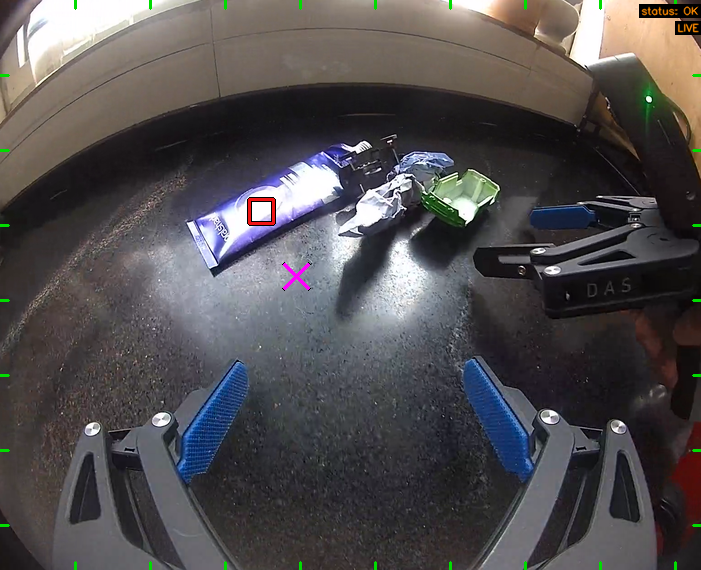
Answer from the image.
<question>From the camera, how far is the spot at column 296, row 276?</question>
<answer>approx. 15.6 cm</answer>
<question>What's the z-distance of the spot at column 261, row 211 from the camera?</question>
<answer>approx. 17.1 cm</answer>
